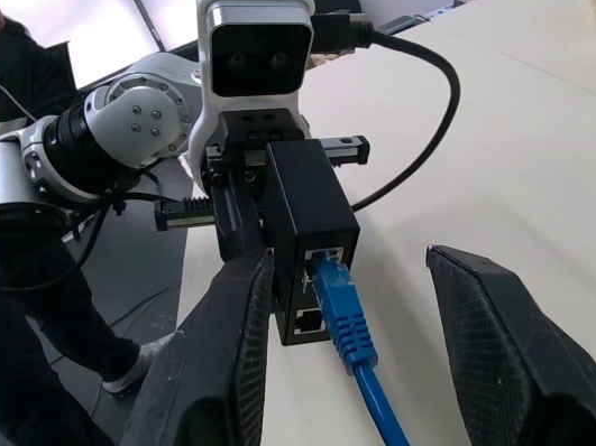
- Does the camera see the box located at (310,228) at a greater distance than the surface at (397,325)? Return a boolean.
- false
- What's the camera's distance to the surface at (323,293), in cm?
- about 12.5 centimeters
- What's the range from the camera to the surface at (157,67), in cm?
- about 26.4 centimeters
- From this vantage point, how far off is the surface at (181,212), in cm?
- about 21.7 centimeters
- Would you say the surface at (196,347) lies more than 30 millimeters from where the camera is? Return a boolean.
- true
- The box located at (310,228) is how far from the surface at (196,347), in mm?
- about 68 millimeters
